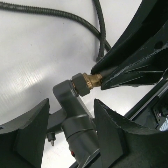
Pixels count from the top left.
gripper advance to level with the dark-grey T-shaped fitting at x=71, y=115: 0.7cm
